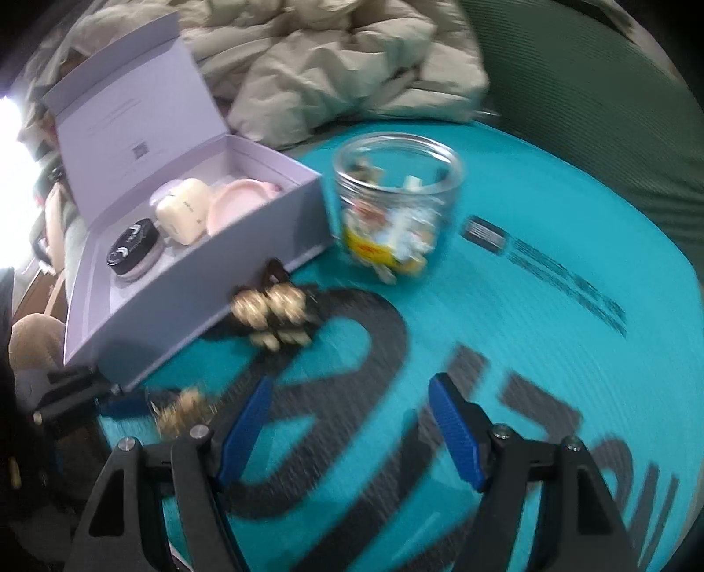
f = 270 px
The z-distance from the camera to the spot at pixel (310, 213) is 7 inches.
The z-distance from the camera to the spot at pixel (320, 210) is 7 inches.
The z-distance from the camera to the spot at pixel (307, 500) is 5 inches.
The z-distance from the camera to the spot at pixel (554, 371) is 6 inches.
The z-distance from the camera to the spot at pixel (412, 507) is 4 inches.
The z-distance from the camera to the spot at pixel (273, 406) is 6 inches.
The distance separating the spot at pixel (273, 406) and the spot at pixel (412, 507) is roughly 4 inches.
